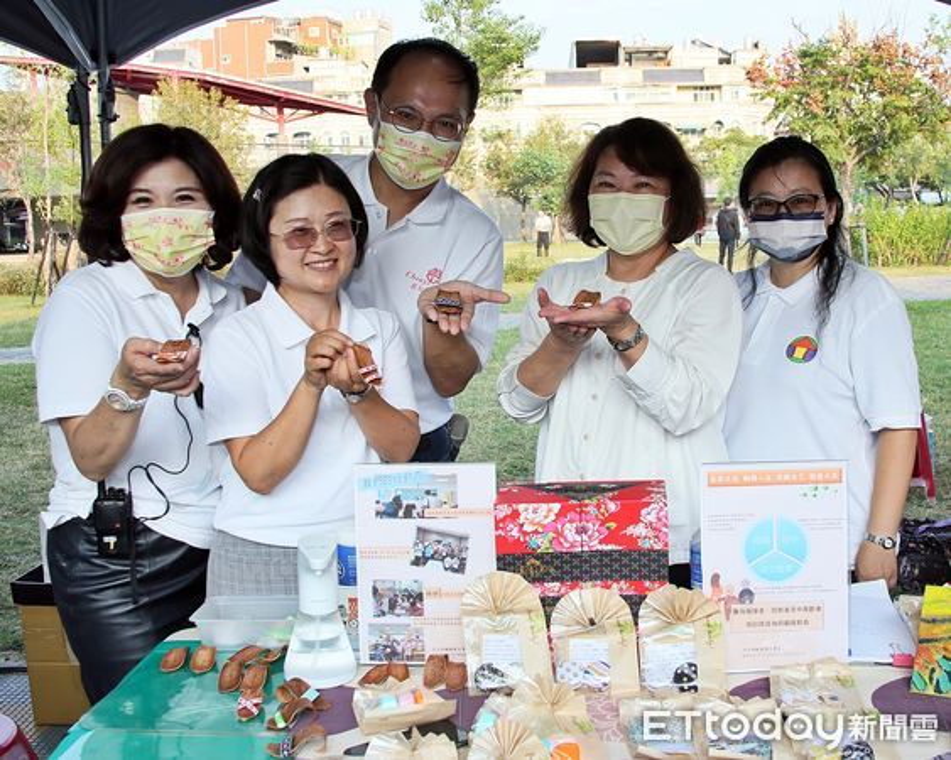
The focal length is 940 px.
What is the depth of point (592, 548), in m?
1.378
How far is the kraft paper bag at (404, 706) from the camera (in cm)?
125.5
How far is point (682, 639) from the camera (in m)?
1.323
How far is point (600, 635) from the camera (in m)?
1.330
